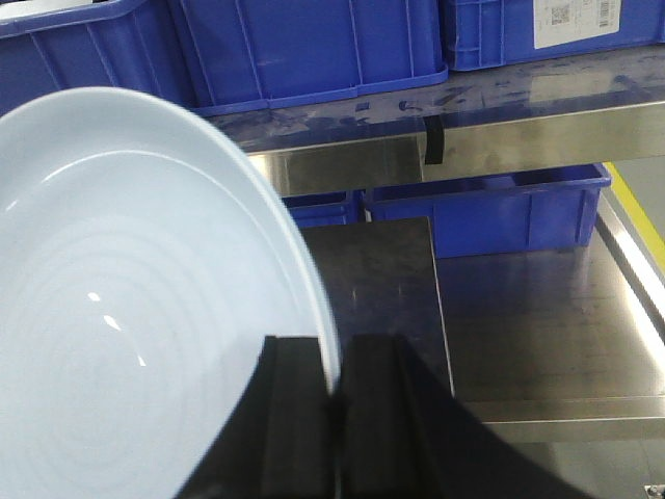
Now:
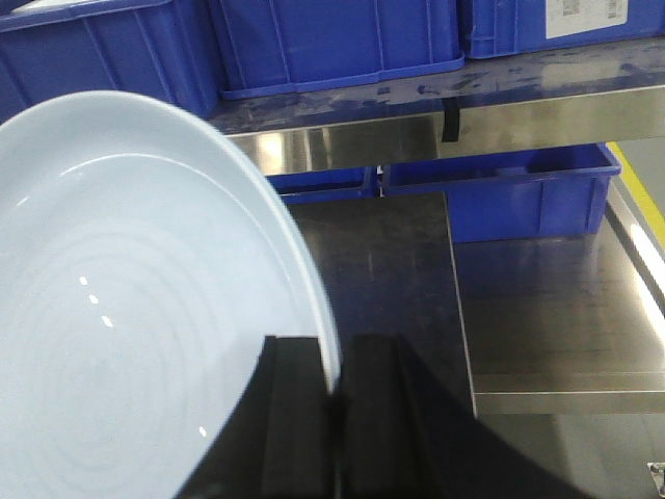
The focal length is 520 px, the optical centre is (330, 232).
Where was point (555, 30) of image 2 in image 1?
[543, 40]
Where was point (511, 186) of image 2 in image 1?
[498, 199]
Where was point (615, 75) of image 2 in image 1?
[609, 89]
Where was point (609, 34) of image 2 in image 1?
[601, 44]
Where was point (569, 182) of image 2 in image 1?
[558, 194]
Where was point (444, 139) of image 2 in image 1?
[427, 161]
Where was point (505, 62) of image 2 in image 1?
[491, 75]
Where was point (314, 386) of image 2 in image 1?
on the gripper
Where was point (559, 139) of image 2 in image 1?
[551, 160]
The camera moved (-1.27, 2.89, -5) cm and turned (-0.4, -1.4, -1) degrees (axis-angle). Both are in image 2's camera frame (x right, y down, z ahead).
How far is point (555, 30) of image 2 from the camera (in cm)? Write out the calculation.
Match in image 1: (543, 40)
Lens distortion: small
With the camera's turn undone = (543, 40) rotated by (0.4, 1.4, 1) degrees = (562, 38)
Parallax in y = 38 - 30 = 8 px, too small to triangulate
Depth ≈ 70.3 cm
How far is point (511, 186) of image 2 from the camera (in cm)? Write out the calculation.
Match in image 1: (498, 199)
Lens distortion: small
With the camera's turn undone = (498, 199) rotated by (0.4, 1.4, 1) degrees = (513, 198)
Parallax in y = 198 - 186 = 12 px
Pixels from centre = 198 - 232 = -34 px
Depth = (focal length · move down - pixels from centre · move ahead) / parallax = (520 · 2.89 - (-34) · (-5)) / 12 = (1502.8 - 170) / 12 = 1332.8 / 12 = 111.1 cm
